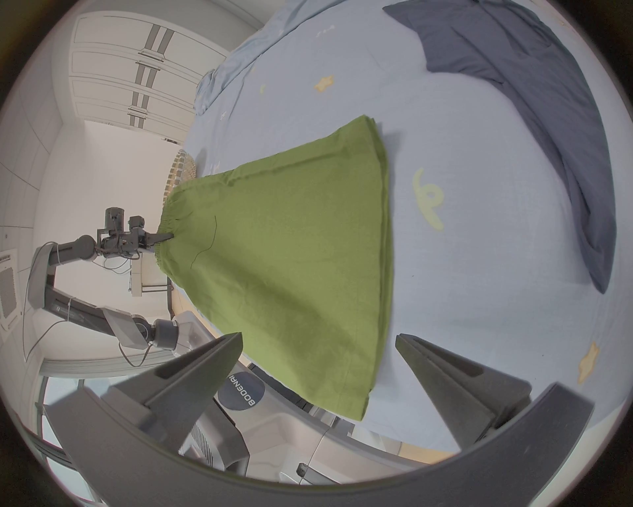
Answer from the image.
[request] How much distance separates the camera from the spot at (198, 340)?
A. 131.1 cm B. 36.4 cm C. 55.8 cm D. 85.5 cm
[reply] B
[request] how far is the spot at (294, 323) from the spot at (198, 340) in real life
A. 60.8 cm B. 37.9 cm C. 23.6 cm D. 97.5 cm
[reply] B
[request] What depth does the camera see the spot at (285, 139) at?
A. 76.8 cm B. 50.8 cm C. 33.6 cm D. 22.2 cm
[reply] D
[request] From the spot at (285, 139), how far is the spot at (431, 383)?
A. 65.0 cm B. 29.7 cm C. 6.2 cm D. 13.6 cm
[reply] B
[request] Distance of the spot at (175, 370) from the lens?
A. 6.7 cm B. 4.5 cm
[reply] B
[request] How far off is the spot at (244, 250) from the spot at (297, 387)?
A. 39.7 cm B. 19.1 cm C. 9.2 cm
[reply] B
